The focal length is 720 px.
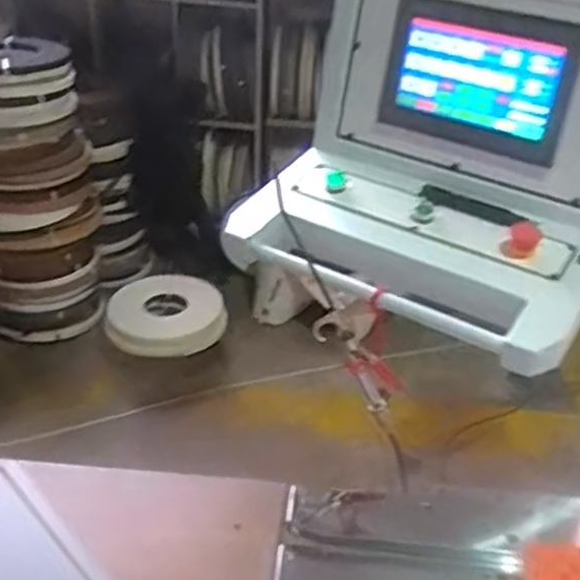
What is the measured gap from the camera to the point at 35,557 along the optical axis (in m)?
0.96

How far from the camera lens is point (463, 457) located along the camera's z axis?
243.6cm

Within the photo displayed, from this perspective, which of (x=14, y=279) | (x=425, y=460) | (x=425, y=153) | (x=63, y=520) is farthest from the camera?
(x=14, y=279)

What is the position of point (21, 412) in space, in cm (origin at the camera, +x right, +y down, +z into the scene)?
(-91.9, 41.9, 260.1)

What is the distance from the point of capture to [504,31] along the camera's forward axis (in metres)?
0.97

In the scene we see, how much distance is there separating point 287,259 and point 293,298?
1967 mm

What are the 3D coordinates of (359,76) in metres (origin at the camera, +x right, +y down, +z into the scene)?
(0.111, -0.340, 1.133)

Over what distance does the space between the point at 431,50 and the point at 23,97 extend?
1.87 metres

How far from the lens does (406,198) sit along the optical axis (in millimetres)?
1065

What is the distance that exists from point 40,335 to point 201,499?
1982 millimetres

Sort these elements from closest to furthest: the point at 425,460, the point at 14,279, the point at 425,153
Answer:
1. the point at 425,153
2. the point at 425,460
3. the point at 14,279

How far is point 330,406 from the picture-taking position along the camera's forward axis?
98.95 inches

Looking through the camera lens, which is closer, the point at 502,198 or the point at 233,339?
the point at 502,198

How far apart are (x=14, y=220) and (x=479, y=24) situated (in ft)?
6.83

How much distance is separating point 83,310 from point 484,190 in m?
2.08

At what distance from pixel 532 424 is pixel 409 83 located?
1657 mm

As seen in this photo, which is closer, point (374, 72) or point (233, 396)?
point (374, 72)

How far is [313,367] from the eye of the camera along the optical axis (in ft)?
8.60

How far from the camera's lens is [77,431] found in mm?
2531

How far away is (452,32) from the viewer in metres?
1.00

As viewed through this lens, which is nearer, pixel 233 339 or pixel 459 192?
pixel 459 192

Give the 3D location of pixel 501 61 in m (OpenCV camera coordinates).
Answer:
(0.293, -0.317, 0.973)

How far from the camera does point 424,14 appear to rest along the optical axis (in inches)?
40.34
